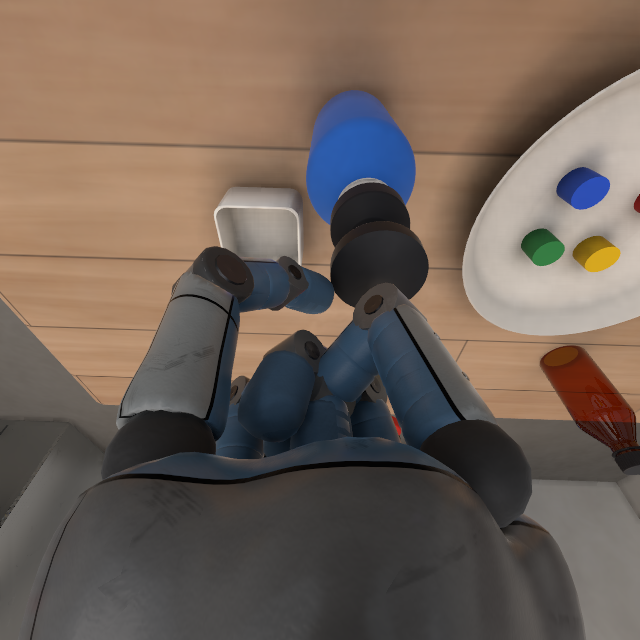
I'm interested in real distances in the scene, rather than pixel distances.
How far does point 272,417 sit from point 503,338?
453 mm

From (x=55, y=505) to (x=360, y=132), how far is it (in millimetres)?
3112

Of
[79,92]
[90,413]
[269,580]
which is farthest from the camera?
[90,413]

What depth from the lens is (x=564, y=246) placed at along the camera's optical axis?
11.39 inches

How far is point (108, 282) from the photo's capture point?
0.375 metres

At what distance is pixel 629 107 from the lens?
0.748 ft

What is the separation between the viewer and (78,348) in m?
0.467

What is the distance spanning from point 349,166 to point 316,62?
13.7cm

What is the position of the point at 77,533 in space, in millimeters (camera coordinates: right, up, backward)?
(-27, -24, -34)

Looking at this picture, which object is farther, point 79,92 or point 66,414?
point 66,414

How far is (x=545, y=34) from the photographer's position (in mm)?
212

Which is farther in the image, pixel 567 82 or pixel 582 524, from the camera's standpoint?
pixel 582 524

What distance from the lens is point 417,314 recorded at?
2.81 inches

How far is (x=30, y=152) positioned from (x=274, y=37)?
0.799ft

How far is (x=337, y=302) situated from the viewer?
0.389 m

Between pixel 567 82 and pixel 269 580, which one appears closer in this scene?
pixel 269 580

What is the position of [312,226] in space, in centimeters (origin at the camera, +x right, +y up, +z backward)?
(-0.8, 9.9, -31.7)

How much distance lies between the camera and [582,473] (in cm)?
270.0

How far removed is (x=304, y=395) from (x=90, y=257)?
39.6 cm

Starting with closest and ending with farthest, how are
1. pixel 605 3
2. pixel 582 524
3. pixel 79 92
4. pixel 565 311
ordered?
1. pixel 605 3
2. pixel 79 92
3. pixel 565 311
4. pixel 582 524

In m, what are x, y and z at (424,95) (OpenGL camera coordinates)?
(0.083, 0.178, -0.238)

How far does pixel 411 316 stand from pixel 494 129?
274 mm

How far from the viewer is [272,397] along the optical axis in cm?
6.5
